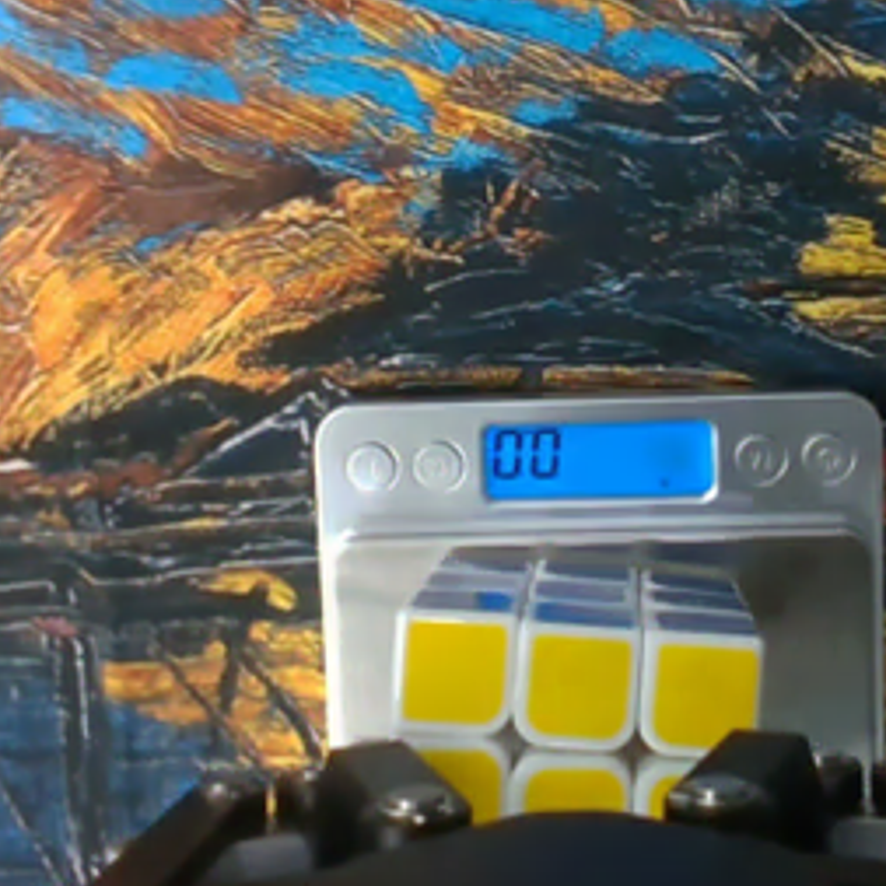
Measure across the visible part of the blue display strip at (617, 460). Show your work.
Real size ≈ 4.3 cm
Edges: (485, 460), (716, 460)
Size in pixels = 716 - 485 = 231 px
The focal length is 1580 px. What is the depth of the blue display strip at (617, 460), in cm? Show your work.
Distance = focal length · real size / size in pixels = 1580 · 4.3 / 231 = 29.4 cm
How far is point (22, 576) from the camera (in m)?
0.308
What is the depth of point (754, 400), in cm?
29.1
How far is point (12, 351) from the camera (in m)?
0.301
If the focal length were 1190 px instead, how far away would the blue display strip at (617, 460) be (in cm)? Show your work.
Distance = focal length · real size / size in pixels = 1190 · 4.3 / 231 = 22.2 cm
